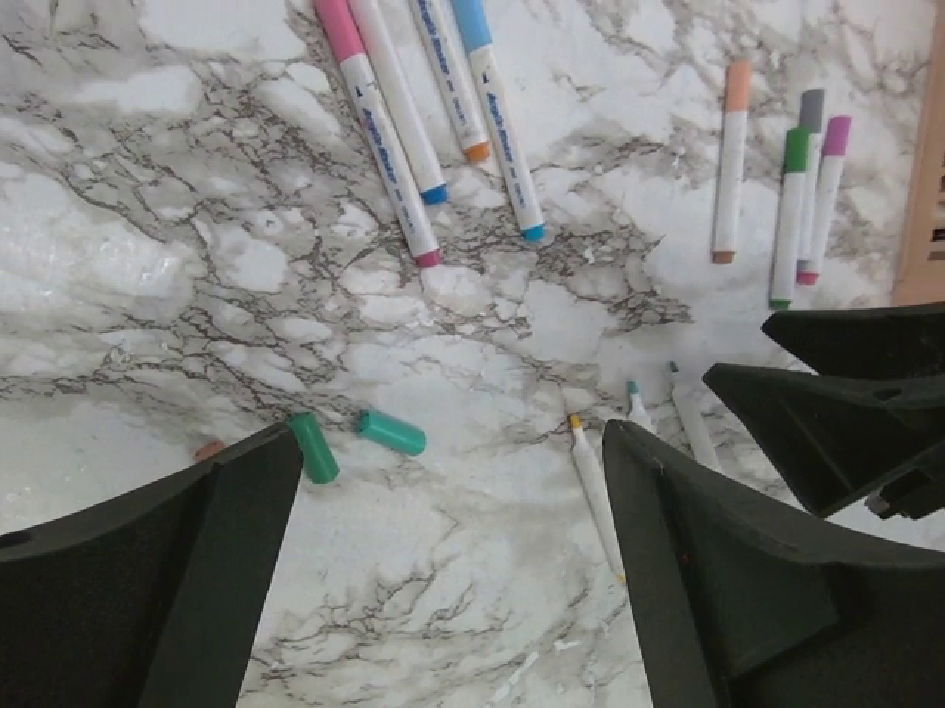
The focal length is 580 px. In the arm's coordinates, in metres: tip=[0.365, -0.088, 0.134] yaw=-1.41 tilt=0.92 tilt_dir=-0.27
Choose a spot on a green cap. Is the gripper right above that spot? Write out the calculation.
Green cap: pixel (316, 453)
Where the gripper would land: (327, 389)
Gap right in the picture: about -0.007 m
Gap up in the picture: about -0.027 m
Picture right, in the arm's axes = (cos(yaw), sin(yaw)) = (cos(-1.41), sin(-1.41)) = (0.160, -0.987)
Picture up, in the arm's axes = (-sin(yaw), cos(yaw)) = (0.987, 0.160)
Move = gap right * picture right + gap up * picture up = -0.007 * (0.160, -0.987) + (-0.027) * (0.987, 0.160) = (-0.028, 0.003) m
New position = tip + move = (0.365, -0.088) + (-0.028, 0.003) = (0.337, -0.085) m
Length of the move = sqrt((-0.028)^2 + 0.003^2) = 0.028 m
Lined up (within 0.02 m)? 0.028 >= 0.02, so no
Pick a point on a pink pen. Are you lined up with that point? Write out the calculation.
Pink pen: pixel (346, 43)
Where the gripper would land: (327, 389)
Gap right in the picture: about 0.006 m
Gap up in the picture: about 0.144 m
Picture right, in the arm's axes = (cos(yaw), sin(yaw)) = (cos(-1.41), sin(-1.41)) = (0.160, -0.987)
Picture up, in the arm's axes = (-sin(yaw), cos(yaw)) = (0.987, 0.160)
Move = gap right * picture right + gap up * picture up = 0.006 * (0.160, -0.987) + 0.144 * (0.987, 0.160) = (0.143, 0.017) m
New position = tip + move = (0.365, -0.088) + (0.143, 0.017) = (0.508, -0.071) m
Length of the move = sqrt(0.143^2 + 0.017^2) = 0.144 m
Lined up (within 0.02 m)? 0.144 >= 0.02, so no
